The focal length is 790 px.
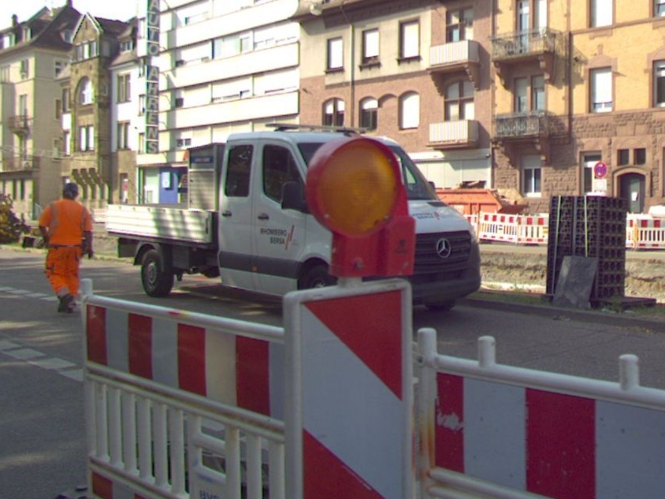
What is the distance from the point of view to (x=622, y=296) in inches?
362

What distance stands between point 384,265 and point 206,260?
4228mm

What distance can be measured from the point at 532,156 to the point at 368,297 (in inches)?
1048

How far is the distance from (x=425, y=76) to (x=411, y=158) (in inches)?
1136

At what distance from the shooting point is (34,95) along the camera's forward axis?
7728 centimetres

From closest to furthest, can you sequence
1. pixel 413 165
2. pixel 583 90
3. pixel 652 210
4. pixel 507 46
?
pixel 413 165 < pixel 652 210 < pixel 583 90 < pixel 507 46

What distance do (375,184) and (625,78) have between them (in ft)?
73.0

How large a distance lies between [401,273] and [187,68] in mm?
51074

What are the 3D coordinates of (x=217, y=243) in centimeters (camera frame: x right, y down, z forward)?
(-144, -9, 1062)

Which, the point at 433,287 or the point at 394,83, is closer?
the point at 433,287

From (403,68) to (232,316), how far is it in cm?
3097

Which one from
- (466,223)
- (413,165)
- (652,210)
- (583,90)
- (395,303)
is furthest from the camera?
(583,90)

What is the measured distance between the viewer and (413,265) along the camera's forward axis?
339 inches

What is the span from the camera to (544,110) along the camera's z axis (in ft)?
120

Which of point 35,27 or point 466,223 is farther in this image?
point 35,27

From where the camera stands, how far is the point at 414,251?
8440mm

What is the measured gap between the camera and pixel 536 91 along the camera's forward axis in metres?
32.9

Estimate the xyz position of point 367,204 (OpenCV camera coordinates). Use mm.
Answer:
(414, -495, 8915)

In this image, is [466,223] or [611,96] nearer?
[466,223]

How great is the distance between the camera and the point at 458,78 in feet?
120

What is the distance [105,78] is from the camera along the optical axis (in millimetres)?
64551

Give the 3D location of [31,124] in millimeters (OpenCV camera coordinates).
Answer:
(-26796, -11229, 77265)

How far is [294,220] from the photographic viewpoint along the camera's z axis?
9.19 meters
